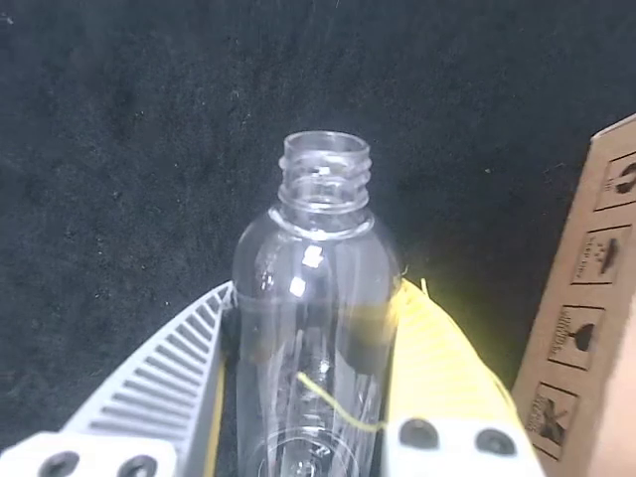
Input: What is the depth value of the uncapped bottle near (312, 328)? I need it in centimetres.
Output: Around 10.2 centimetres.
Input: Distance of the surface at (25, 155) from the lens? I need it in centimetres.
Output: Around 17.8 centimetres.
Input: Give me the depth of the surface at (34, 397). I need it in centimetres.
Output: Around 16.8 centimetres.
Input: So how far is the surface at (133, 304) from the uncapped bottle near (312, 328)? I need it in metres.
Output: Around 0.099 metres.
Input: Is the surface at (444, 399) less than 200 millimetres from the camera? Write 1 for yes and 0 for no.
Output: 1
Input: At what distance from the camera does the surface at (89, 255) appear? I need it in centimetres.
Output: Around 17.5 centimetres.
